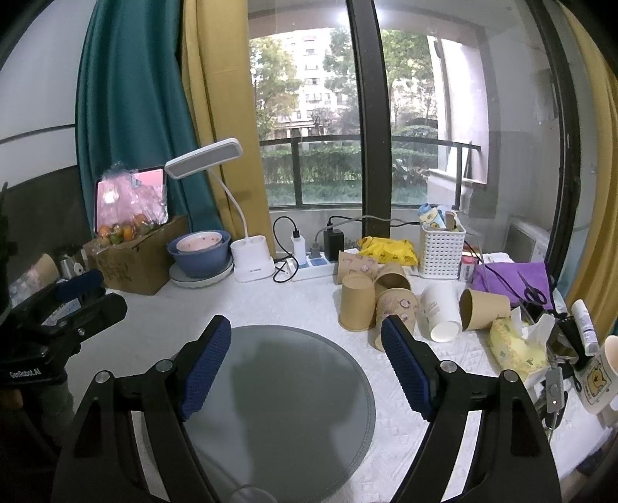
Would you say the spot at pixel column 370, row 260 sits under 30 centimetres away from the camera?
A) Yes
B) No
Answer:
B
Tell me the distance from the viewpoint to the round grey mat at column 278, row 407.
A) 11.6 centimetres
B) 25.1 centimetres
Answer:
B
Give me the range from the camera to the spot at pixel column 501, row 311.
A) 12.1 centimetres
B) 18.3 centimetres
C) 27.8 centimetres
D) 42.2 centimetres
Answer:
C
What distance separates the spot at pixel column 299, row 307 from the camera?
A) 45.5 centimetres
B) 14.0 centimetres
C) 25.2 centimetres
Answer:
A
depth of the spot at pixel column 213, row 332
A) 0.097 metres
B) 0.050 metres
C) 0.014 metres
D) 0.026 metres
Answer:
A
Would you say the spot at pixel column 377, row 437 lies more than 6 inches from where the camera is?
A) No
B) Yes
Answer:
B
